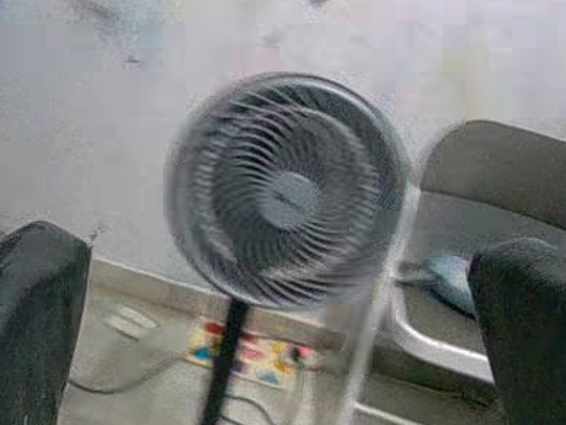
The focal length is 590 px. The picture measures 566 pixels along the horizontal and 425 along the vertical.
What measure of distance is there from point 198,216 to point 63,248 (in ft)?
1.83

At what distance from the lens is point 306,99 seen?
619 mm

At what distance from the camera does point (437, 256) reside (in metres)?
1.17

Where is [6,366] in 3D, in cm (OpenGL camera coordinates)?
(-3.1, -1.7, -6.3)

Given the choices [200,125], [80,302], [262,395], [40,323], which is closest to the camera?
[40,323]

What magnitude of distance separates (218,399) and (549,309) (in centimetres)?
79.5

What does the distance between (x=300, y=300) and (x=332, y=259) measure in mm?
58

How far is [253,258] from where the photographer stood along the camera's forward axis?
25.86 inches

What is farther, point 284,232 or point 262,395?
point 262,395

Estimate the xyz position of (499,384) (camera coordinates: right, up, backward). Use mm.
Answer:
(35, -28, -99)

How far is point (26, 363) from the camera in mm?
70

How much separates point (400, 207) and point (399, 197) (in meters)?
0.01

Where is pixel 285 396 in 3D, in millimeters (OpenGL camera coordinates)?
(4, -419, -1338)

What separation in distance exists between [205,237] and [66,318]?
56.3cm

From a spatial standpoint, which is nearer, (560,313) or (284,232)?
(560,313)

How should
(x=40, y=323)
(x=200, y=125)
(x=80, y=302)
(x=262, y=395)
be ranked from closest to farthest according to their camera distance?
(x=40, y=323) < (x=80, y=302) < (x=200, y=125) < (x=262, y=395)

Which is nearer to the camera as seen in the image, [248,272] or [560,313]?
[560,313]

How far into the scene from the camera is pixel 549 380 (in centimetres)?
8.2

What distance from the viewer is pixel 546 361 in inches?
3.26

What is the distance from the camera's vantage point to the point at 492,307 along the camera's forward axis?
10.0cm

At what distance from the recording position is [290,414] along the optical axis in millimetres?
1287

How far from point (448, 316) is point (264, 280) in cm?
52.8

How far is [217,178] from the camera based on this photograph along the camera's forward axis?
0.63 metres
